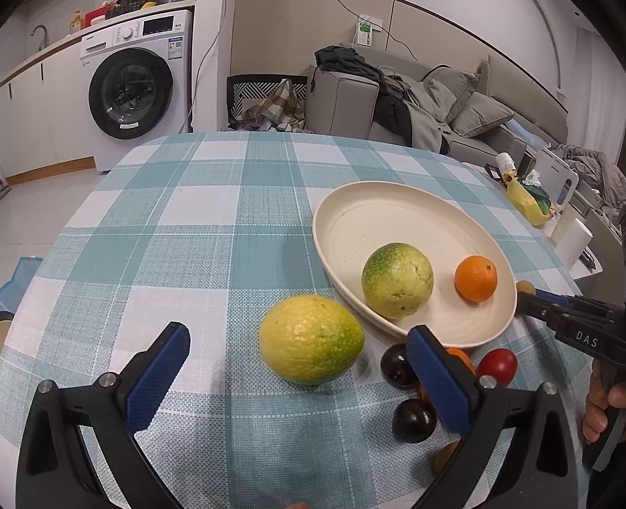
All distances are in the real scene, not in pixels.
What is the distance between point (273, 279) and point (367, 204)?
0.534ft

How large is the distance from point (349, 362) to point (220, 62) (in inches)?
70.29

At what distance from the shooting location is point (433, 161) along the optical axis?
1.813 feet

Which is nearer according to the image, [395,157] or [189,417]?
[189,417]

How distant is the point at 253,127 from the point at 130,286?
1.904 m

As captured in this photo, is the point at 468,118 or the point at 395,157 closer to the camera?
the point at 395,157

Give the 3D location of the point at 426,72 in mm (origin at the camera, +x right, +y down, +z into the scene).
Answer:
(1135, -1749, 1888)

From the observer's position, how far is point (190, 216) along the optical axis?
0.901 feet

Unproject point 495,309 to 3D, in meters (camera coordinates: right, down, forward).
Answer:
(0.191, 0.057, 0.217)

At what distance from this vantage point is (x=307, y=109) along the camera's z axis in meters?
1.712

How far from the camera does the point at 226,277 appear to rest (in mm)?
221

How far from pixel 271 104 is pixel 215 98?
2.021 feet

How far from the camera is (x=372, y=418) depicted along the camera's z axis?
149 mm

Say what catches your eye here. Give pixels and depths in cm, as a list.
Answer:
- sofa [474, 148]: 144.5 cm
- large yellow-green fruit [311, 339]: 13.2 cm
- washing machine [136, 91]: 111.9 cm

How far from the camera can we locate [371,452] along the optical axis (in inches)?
5.13

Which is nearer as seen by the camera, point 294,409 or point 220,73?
point 294,409

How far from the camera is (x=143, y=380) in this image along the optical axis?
0.206 feet

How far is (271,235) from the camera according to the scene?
270 mm
